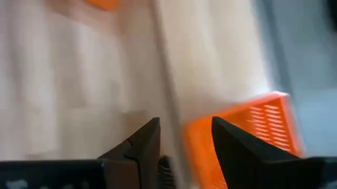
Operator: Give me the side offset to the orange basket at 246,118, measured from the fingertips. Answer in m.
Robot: right by 0.114
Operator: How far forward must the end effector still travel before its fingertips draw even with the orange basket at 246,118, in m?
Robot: 0.155
